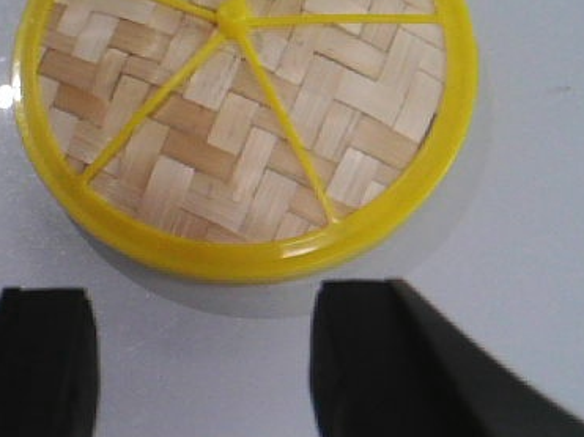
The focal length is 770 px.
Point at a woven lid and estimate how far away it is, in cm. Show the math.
Pixel: (246, 54)
Edges: (14, 76), (474, 76)
Size in the image = 474 - 14 = 460 px
Real size ≈ 22.0 cm
Distance = focal length × real size / size in the image = 770 × 22.0 / 460 = 36.8 cm
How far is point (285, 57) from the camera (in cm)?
35.4
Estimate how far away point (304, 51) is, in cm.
35.6
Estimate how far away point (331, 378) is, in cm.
9.4
